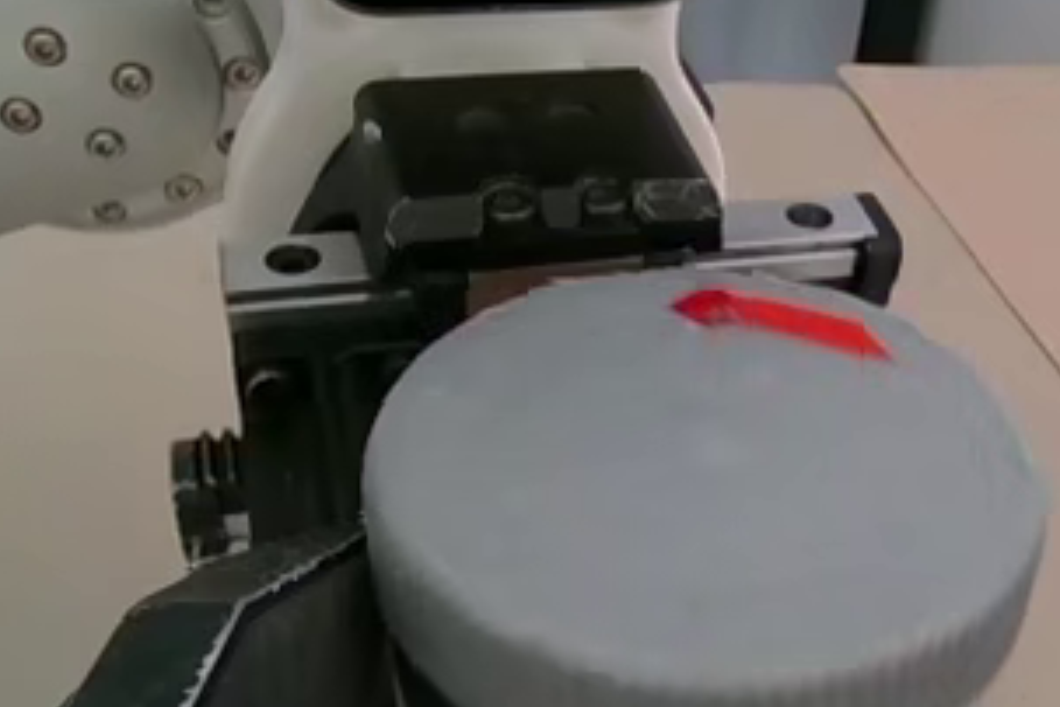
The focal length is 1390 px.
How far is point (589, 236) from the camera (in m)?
0.144
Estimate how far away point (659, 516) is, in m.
0.096
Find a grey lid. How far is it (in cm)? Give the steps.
Position in the image: (687, 554)
Edge pixels: (369, 528), (1040, 528)
Apparent span = 1040 - 369 = 671 px
Physical span ≈ 4.7 cm
Distance from the camera = focal length * physical span / apparent span = 1390 * 4.7 / 671 = 9.7 cm
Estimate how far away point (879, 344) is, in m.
0.117
